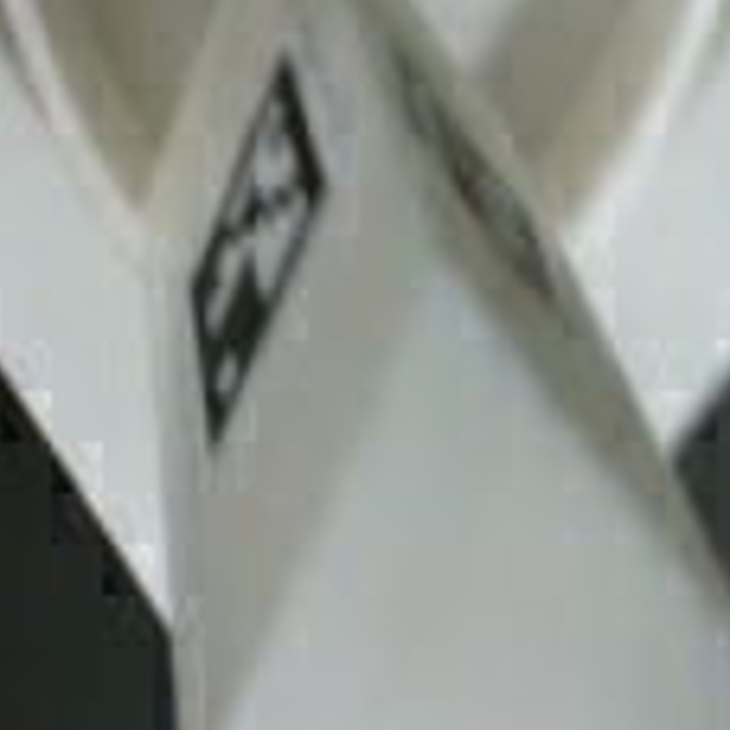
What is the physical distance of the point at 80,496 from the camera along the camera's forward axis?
0.18m

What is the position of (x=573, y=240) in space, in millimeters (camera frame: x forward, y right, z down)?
(140, 28, -10)

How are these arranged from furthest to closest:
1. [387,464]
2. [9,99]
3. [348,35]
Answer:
[9,99]
[348,35]
[387,464]

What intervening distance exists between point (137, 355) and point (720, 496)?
0.344 ft

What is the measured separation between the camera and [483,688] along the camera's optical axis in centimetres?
8.1

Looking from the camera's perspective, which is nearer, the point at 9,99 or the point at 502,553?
the point at 502,553

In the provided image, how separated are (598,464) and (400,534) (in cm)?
1.5

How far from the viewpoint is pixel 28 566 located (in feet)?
0.59

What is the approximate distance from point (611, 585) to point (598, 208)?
6.4 centimetres

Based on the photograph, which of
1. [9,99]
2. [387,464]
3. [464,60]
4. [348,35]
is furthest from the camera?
[464,60]

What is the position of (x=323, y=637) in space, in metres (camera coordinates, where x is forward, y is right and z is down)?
(0.079, -0.003, 0.012)

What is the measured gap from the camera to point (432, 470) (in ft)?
0.25

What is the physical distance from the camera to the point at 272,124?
0.11 m

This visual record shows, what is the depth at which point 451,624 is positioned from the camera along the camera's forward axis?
80mm

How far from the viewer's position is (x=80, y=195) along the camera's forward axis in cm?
13.6

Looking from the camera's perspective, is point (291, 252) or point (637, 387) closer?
point (291, 252)

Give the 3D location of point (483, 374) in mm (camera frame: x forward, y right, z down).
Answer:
(76, 9, 0)

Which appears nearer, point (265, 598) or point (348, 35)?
point (265, 598)

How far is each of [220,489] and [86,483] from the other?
5.9 cm

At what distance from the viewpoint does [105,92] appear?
0.14m

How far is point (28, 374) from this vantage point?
0.461ft

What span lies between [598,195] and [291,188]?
5.4cm

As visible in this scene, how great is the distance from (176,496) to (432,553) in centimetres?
3.3
